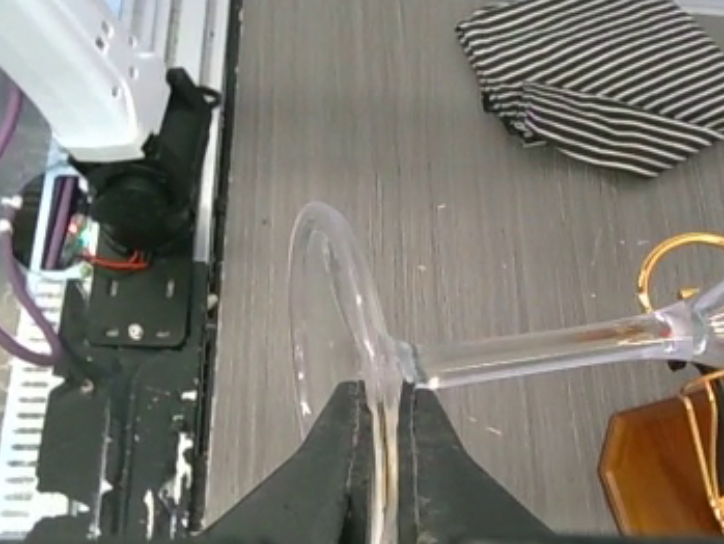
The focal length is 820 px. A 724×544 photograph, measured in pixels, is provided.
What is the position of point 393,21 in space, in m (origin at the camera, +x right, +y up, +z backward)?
(0.028, 0.220, -0.726)

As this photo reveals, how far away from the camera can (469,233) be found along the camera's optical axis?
0.644 m

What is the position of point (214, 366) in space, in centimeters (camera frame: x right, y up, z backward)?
(-10.5, -6.8, -58.6)

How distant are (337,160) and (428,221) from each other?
0.089 metres

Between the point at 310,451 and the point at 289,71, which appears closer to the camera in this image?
the point at 310,451

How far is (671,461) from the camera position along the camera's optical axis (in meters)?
0.569

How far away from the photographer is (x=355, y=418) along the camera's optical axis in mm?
123

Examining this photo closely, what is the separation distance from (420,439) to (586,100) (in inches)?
24.11

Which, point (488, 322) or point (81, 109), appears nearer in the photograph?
point (81, 109)

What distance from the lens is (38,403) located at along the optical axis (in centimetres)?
56.2

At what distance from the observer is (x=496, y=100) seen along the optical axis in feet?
2.227

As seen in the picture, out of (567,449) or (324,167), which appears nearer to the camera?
(567,449)

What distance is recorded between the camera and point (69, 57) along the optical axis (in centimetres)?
41.0

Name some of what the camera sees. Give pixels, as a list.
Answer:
- stem (554, 345)

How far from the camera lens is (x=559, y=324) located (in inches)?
24.34

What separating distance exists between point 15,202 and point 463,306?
34.5cm

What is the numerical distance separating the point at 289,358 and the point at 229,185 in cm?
15.6

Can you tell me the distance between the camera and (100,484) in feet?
1.782
